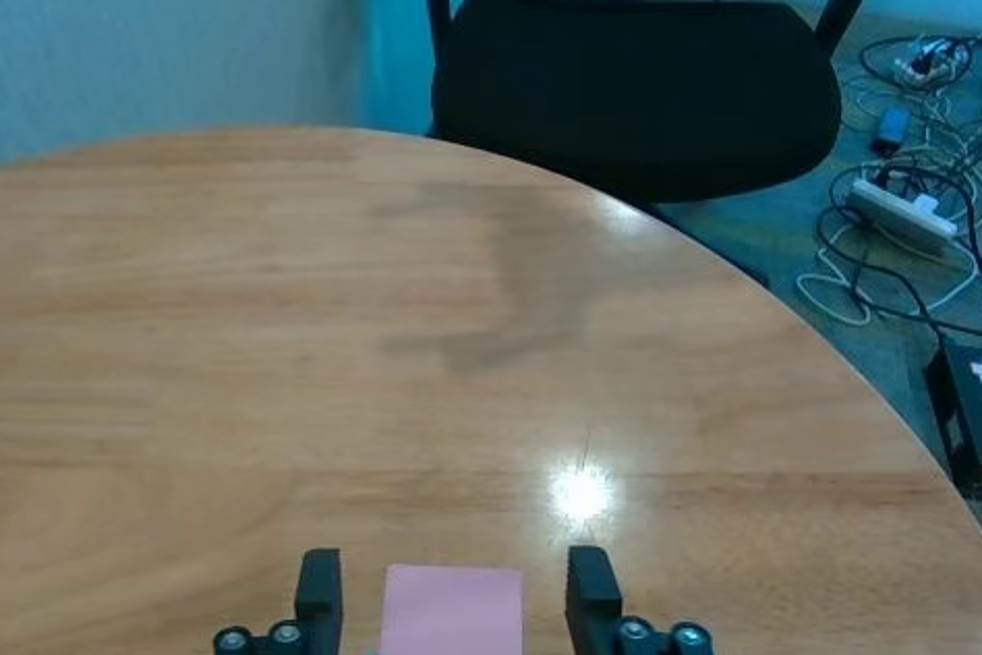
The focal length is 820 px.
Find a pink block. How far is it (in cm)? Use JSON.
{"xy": [450, 639], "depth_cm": 15.7}
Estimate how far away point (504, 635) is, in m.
0.157
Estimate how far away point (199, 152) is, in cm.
44.8
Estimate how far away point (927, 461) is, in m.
0.296
